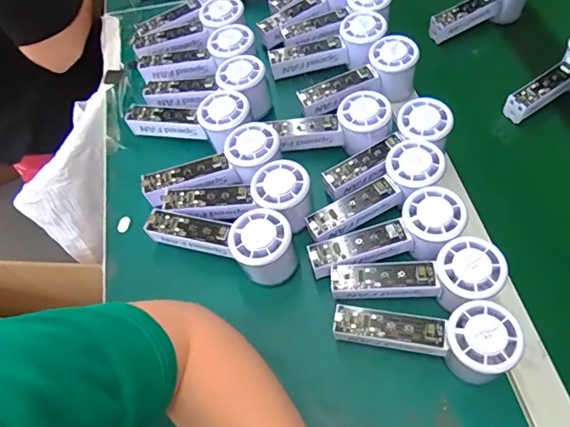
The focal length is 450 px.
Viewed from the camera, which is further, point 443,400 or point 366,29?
point 366,29

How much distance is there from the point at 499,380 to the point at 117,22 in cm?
67.4

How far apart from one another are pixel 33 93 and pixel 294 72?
0.448 meters

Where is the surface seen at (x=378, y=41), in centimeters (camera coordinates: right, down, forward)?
(11.3, -20.6, 53.7)

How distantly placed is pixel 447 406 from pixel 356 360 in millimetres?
84

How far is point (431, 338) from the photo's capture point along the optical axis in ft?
1.221

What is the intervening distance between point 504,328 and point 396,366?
9.9 cm

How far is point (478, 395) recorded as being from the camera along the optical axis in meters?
0.378

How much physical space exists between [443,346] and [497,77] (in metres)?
0.508

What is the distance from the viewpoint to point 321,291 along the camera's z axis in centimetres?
44.0

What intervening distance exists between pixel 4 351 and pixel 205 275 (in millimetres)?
245

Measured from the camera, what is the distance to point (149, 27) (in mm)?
623

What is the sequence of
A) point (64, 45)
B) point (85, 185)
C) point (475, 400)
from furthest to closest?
point (85, 185) > point (64, 45) > point (475, 400)

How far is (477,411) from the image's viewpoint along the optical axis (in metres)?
0.372

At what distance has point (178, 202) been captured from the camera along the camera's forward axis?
0.471 metres

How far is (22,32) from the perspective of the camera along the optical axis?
29.82 inches

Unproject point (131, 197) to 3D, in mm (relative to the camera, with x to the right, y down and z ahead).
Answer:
(-170, -18, 514)

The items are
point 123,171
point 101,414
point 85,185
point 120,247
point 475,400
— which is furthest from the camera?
point 85,185

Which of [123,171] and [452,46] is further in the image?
[452,46]

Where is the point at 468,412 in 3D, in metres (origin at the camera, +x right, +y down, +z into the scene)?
(0.155, 0.168, 0.374)

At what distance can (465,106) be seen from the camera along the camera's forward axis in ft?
2.433

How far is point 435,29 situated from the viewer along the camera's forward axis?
2.015 feet

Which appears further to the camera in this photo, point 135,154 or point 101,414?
point 135,154
